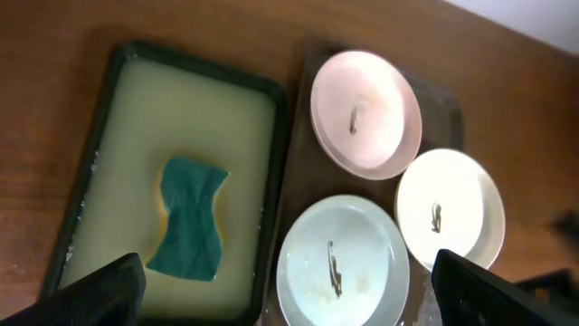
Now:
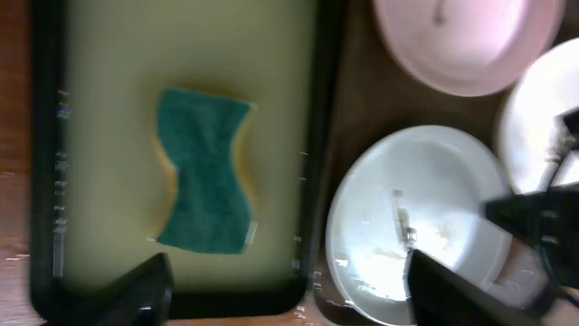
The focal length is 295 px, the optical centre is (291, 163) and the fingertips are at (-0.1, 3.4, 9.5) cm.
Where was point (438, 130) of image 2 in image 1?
[356, 199]
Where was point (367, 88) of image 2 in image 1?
[308, 167]
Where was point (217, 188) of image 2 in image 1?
[198, 229]
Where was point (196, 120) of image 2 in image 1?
[189, 179]
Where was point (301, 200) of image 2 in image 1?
[257, 244]
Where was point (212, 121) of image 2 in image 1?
[200, 180]
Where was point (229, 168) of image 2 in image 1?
[208, 215]
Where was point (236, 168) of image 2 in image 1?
[213, 216]
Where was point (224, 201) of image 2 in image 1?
[202, 239]
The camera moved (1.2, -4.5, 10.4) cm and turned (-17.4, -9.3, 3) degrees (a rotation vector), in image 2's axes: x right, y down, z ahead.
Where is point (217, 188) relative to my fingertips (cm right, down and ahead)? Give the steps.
Same point in image 1: (198, 229)
Lens distortion: small
With the camera's turn undone = (198, 229) rotated by (17.4, 9.3, -3) degrees = (251, 141)
Parallax in y = 141 - 188 = -47 px
Pixels from centre = 141 - 163 = -22 px
Depth = (focal length * move down - pixels from centre * move ahead) / parallax = (295 * (-4.5) - (-22) * 10.4) / (-47) = (-1327.5 - (-228.8)) / (-47) = -1098.7 / (-47) = 23.4 cm
Right of the camera = (x - centre x) * depth / focal length = (217 - 291) * 23.4 / 295 = -5.9 cm
Down from the camera = (y - centre y) * depth / focal length = (188 - 163) * 23.4 / 295 = 2.0 cm
Offset = (right, down, depth) - fingertips = (-5.9, 2.0, 23.4) - (-0.1, 3.4, 9.5) = (-5.8, -1.4, 13.9) cm
If I closed now, would that point be between the fingertips? no
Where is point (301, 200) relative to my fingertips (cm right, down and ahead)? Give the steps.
Same point in image 1: (257, 244)
Lens distortion: small
With the camera's turn undone = (257, 244) rotated by (17.4, 9.3, -3) degrees = (308, 153)
Parallax in y = 153 - 200 = -47 px
Pixels from centre = 153 - 163 = -10 px
Depth = (focal length * move down - pixels from centre * move ahead) / parallax = (295 * (-4.5) - (-10) * 10.4) / (-47) = (-1327.5 - (-104)) / (-47) = -1223.5 / (-47) = 26.0 cm
Right of the camera = (x - centre x) * depth / focal length = (301 - 291) * 26.0 / 295 = 0.9 cm
Down from the camera = (y - centre y) * depth / focal length = (200 - 163) * 26.0 / 295 = 3.3 cm
Offset = (right, down, depth) - fingertips = (0.9, 3.3, 26.0) - (-0.1, 3.4, 9.5) = (1.0, -0.1, 16.5) cm
If I closed now, would that point be between the fingertips? no
